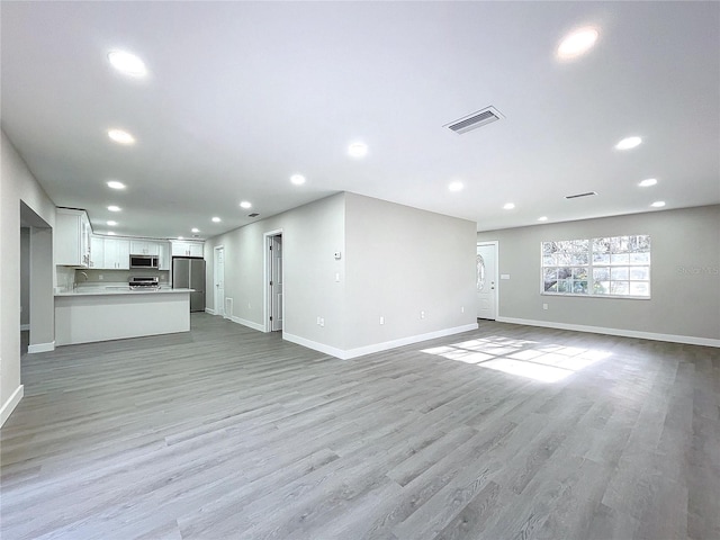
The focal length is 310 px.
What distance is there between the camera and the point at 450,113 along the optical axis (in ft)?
7.86

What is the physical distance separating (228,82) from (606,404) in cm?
430

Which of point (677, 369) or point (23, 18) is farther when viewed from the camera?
point (677, 369)

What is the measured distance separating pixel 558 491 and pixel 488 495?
0.43 m

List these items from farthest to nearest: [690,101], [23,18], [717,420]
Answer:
[717,420]
[690,101]
[23,18]

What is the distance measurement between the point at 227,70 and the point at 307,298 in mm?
3894

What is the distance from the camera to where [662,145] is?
117 inches

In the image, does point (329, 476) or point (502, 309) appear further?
point (502, 309)

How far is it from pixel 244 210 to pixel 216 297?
502 cm

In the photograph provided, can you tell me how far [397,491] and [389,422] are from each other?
2.75 ft

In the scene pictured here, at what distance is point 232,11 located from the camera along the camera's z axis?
1.48m

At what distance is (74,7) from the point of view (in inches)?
57.1

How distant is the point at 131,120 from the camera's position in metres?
2.52

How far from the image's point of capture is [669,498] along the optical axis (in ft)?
5.77

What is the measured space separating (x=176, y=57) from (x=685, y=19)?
2.71m

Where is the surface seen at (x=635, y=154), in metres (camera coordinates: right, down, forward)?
(2.90, -1.21, 3.22)

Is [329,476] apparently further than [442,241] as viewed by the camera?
No

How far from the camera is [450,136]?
9.21 feet

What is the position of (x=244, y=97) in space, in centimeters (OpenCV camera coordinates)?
(-83, -124, 219)

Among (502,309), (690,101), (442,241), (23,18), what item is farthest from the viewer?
(502,309)

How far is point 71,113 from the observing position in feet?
7.88

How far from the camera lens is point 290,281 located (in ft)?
19.1

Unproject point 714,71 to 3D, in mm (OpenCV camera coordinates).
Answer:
(2221, -1242, 1913)
